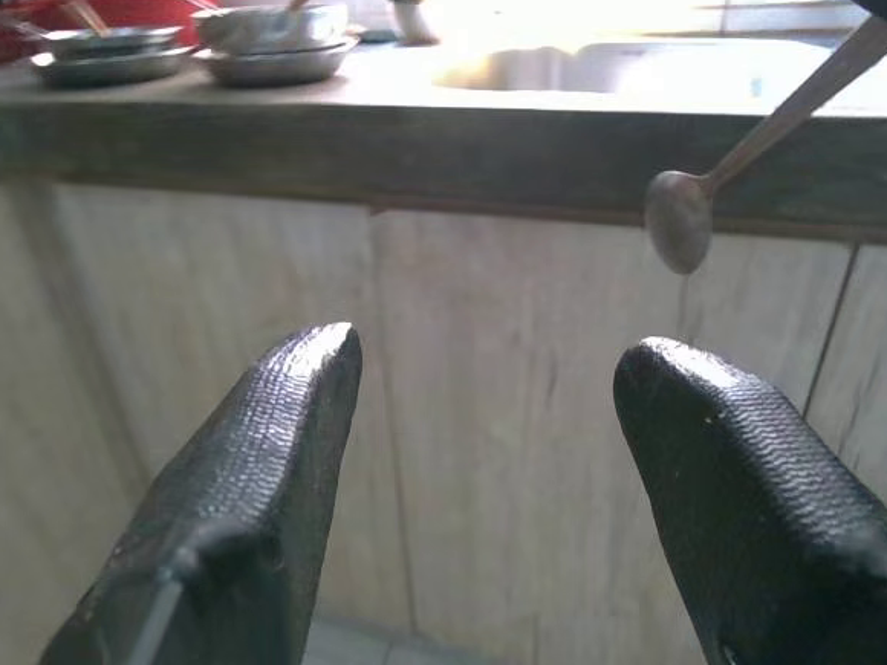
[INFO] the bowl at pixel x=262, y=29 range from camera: 57 centimeters
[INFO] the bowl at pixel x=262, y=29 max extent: 14 centimeters
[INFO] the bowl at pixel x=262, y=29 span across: 4 centimeters
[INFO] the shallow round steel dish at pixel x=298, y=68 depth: 59 centimeters
